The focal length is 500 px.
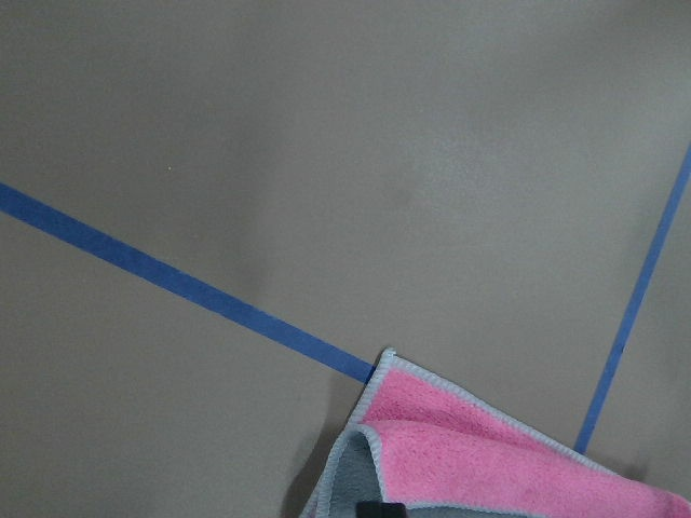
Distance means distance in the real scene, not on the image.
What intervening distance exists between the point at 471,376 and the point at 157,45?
23.3 centimetres

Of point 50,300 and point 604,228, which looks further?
point 604,228

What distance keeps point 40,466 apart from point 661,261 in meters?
0.371

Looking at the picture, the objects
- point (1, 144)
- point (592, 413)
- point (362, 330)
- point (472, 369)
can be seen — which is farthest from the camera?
point (592, 413)

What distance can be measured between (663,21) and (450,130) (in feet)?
0.601

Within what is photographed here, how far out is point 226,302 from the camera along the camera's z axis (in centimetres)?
23.7

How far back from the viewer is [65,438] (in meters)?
0.215

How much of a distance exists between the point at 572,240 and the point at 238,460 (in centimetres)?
22.9

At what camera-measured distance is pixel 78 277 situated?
215 mm

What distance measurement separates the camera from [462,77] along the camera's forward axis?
0.913 feet

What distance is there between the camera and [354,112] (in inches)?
10.11

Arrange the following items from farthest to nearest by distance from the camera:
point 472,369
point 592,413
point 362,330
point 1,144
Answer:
point 592,413
point 472,369
point 362,330
point 1,144

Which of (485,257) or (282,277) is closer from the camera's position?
(282,277)

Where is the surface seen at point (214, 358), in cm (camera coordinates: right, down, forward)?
(-6.2, 4.6, 23.5)

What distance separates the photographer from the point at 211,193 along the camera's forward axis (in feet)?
0.766

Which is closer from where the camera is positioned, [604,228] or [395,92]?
[395,92]

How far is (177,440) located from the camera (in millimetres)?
231

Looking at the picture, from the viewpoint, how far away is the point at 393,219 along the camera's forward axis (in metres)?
0.266

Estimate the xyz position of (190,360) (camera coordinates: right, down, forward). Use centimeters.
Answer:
(-7.2, 4.6, 23.2)

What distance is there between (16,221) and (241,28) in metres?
0.131

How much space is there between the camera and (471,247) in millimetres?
283

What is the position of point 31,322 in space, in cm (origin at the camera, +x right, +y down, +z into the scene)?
(-13.1, 2.6, 20.9)

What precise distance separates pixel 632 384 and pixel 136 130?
0.329 m
